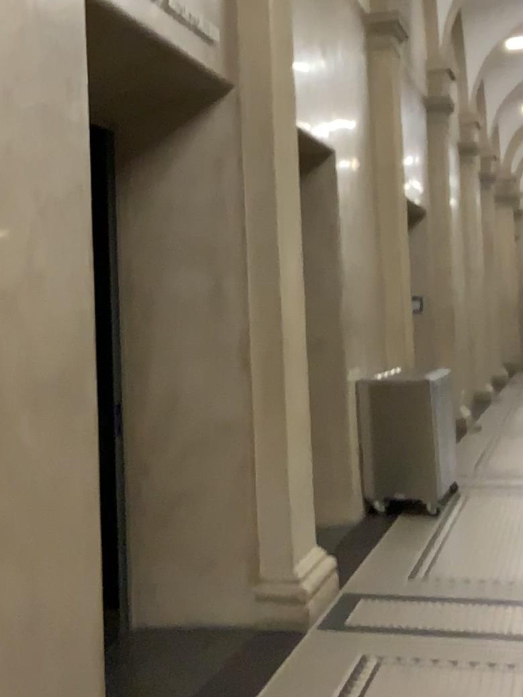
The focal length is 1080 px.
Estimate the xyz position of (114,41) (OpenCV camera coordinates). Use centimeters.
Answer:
(-61, -127, 436)

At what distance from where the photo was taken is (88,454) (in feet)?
12.4

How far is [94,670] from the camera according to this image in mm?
3769

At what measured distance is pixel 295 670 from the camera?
4.78m

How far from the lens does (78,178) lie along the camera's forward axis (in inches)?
146

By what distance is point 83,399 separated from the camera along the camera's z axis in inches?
147

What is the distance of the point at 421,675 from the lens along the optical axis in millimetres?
4654

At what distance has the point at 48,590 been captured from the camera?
3.44 meters

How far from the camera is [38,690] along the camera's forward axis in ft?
11.1

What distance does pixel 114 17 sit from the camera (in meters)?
4.10
